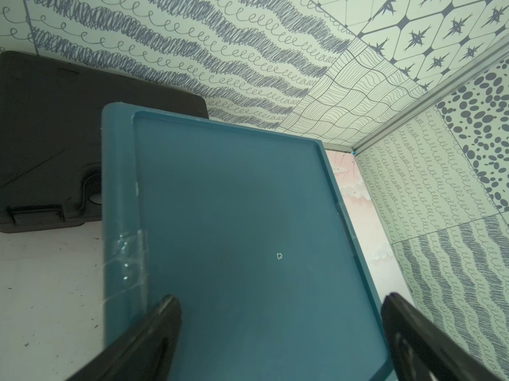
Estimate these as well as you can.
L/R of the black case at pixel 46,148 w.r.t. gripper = left
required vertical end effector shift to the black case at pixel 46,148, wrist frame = 0.019 metres up
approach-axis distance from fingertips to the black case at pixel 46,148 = 0.154 metres
